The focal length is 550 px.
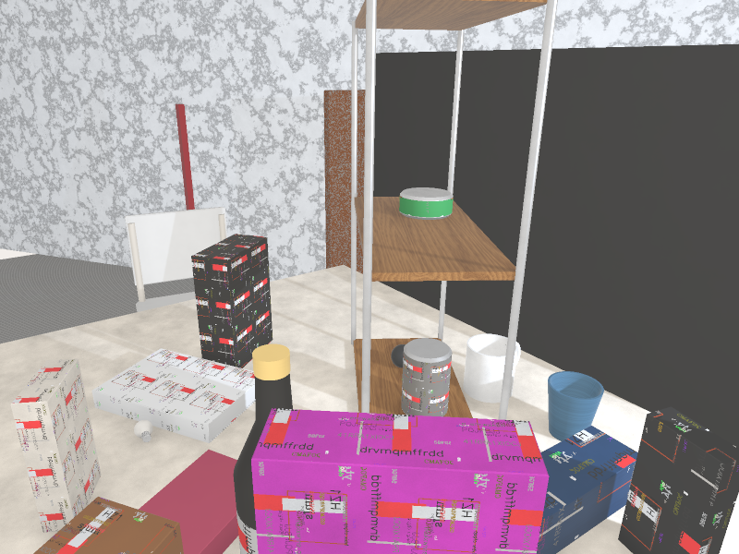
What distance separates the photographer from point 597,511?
25.72 inches

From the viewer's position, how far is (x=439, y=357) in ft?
2.645

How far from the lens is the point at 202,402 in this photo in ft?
2.766

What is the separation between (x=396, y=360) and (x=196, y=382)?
0.343 metres

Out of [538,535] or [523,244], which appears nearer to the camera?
[538,535]

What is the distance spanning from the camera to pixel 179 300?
2.453 metres

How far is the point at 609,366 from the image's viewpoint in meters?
1.038

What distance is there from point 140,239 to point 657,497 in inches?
87.80

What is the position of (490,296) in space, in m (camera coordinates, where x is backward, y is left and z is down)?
(-1.244, -0.277, 0.045)

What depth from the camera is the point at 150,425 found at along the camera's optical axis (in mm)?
807

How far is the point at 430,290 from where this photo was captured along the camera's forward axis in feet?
4.615

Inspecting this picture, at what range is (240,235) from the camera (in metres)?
1.037

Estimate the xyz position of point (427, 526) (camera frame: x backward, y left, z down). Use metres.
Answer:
(-0.351, -0.037, 0.161)

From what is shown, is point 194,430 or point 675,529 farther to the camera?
point 194,430

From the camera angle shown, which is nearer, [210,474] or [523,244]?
[523,244]

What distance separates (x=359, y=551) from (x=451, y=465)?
9.0 centimetres

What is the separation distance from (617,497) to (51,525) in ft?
2.239

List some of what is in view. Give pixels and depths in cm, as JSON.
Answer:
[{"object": "mug", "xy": [487, 367], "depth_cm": 88.9}, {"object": "can", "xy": [426, 203], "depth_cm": 83.3}, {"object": "box", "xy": [57, 441], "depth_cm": 60.7}, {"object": "bulb", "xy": [143, 430], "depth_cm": 79.5}]
